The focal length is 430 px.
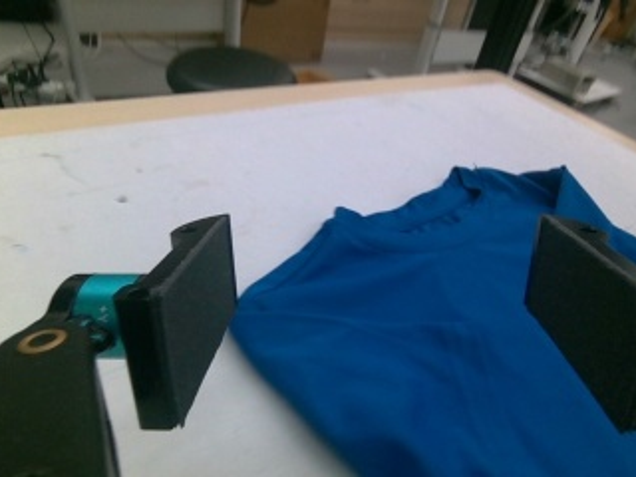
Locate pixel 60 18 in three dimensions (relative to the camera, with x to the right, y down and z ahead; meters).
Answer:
(-0.835, -0.716, 1.448)

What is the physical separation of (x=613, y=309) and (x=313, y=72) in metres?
2.301

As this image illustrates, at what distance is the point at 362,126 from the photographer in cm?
40.0

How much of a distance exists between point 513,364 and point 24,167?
12.11 inches

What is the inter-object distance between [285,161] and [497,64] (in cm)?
121.5

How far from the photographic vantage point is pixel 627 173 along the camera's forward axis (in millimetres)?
423

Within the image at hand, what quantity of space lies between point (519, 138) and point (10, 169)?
0.439 m

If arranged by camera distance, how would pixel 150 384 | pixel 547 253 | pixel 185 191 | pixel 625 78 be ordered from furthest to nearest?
pixel 625 78, pixel 185 191, pixel 547 253, pixel 150 384

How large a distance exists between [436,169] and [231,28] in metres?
1.628

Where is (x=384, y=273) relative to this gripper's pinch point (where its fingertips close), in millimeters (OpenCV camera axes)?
(21, 12, 128)

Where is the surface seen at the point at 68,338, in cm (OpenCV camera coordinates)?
(-3.7, 1.5, 6.6)

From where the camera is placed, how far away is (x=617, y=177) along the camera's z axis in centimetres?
41.0

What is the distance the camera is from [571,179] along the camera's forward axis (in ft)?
1.044

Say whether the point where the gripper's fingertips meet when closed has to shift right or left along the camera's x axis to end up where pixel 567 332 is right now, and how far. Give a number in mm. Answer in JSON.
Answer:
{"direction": "right", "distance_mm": 37}

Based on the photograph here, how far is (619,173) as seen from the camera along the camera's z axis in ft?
1.377

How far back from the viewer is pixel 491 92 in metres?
0.544

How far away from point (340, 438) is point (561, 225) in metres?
0.115

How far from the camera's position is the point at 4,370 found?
0.059 m

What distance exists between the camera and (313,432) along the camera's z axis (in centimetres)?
17.5

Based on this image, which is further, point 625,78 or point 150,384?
point 625,78

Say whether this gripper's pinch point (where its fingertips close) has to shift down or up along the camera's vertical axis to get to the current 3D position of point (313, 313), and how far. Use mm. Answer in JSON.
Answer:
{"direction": "down", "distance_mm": 29}

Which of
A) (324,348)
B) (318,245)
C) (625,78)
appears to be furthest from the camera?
(625,78)

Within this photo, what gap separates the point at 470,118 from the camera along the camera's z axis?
460 millimetres

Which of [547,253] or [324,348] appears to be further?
[324,348]

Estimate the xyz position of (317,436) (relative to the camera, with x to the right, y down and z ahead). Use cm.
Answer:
(0.0, 8.0, 17.4)

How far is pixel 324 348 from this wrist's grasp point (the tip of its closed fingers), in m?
0.096
